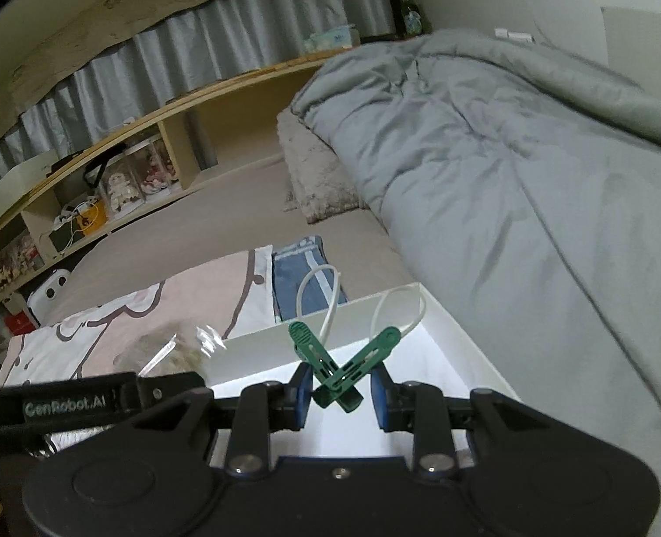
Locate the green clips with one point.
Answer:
(347, 370)

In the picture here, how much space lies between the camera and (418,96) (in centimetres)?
50.7

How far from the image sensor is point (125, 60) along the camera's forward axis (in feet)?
2.945

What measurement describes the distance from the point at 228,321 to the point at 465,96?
0.487m

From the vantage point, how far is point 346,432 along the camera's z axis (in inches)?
9.75

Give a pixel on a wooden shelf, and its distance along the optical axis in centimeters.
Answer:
(131,130), 80.3 centimeters

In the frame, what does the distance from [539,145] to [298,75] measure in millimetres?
997

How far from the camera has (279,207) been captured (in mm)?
730

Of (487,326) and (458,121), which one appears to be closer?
(487,326)

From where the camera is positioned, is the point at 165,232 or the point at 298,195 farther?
the point at 165,232

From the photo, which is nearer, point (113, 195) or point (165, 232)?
point (165, 232)

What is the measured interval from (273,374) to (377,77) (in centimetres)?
55.6

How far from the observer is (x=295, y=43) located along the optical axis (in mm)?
1018

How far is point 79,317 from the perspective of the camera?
1.655 feet

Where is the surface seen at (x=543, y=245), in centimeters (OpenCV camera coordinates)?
(17.7, -2.2, 23.0)

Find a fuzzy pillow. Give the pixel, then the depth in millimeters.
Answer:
(320, 183), 625 millimeters

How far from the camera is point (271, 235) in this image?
24.72 inches

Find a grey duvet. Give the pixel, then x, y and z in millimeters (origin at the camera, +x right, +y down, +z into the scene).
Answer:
[512, 161], at (211, -129, 325)

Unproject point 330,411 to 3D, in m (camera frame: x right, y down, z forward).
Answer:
(-0.001, 0.125, 0.268)

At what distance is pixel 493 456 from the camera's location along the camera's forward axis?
5.1 centimetres

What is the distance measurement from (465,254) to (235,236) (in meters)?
0.491
